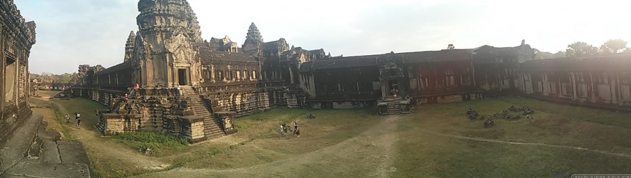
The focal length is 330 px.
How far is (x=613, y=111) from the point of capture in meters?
18.8

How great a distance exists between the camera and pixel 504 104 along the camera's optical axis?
2773 centimetres

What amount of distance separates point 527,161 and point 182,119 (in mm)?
18757

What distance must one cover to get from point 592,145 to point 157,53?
87.9ft

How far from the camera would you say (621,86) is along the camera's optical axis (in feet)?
60.2

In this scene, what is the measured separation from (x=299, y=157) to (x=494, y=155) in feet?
30.0

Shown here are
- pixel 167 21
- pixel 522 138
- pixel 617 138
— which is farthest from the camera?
pixel 167 21

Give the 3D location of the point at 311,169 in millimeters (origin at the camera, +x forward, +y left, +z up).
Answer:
(15120, 202, -3658)

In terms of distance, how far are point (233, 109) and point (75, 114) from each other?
12.6 meters

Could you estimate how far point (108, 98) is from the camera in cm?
3335

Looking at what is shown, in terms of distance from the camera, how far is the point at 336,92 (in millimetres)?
35816

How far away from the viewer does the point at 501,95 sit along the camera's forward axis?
3326 centimetres

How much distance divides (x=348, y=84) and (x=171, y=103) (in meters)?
18.0

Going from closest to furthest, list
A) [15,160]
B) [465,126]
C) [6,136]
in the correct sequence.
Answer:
1. [15,160]
2. [6,136]
3. [465,126]

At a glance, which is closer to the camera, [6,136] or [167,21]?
[6,136]

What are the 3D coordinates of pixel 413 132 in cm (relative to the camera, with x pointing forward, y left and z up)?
(2121, -620, -277)

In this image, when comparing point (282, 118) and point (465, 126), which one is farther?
point (282, 118)

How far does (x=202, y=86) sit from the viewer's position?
28763 millimetres

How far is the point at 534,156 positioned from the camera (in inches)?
543

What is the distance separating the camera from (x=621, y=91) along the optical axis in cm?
1835

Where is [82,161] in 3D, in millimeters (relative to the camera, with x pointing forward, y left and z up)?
(10819, 7570, -2359)

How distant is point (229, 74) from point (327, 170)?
21.5m
